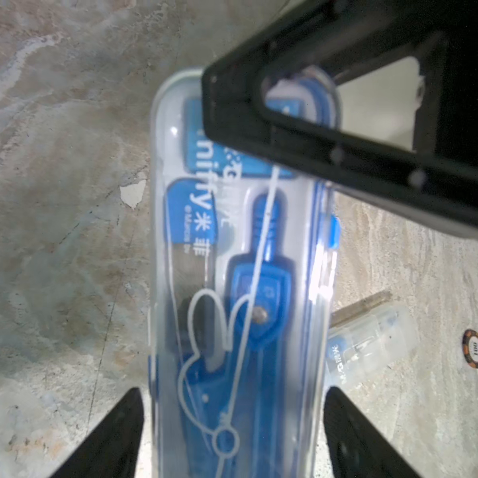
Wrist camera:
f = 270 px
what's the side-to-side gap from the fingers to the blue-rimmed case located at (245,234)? 0.3 cm to the right
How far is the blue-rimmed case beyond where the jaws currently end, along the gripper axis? roughly 0.8 cm
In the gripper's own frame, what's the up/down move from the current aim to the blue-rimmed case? 5.5 cm up
